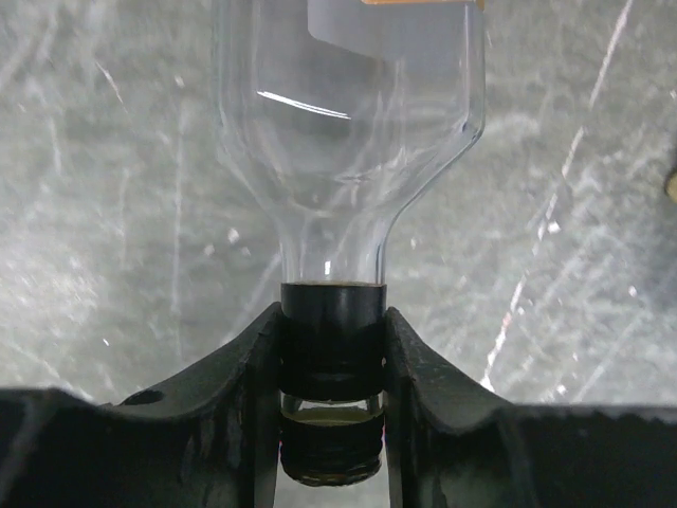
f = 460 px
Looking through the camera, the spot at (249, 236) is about 0.23 meters away.
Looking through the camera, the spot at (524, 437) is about 0.03 meters away.
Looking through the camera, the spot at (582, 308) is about 0.33 meters away.
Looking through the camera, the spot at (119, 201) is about 0.20 meters away.
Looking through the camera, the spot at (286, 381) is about 0.11 meters away.
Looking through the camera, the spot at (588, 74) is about 0.27 meters away.
